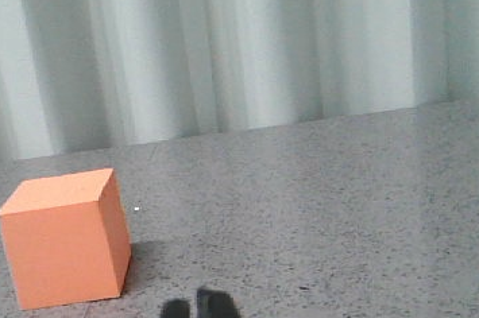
Give me the width of the matte orange cube, please. Answer: 7.9cm
distance from camera to the matte orange cube? Answer: 38.1cm
